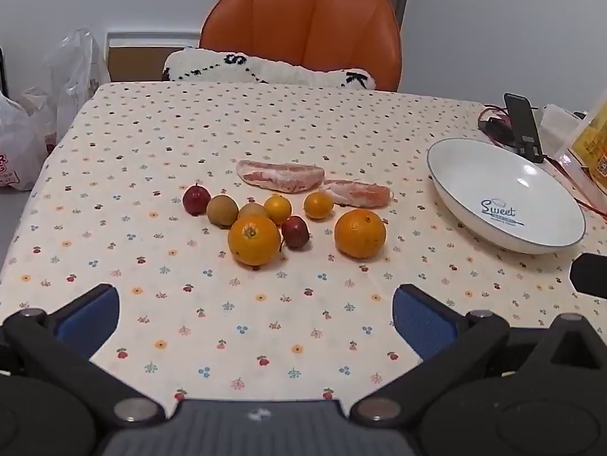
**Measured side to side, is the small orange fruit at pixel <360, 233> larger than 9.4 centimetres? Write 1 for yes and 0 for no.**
0

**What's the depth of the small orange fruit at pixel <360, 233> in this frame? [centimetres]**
~32.1 centimetres

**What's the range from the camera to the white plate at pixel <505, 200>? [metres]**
~0.434 metres

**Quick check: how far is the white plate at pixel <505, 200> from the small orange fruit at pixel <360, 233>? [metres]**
~0.243 metres

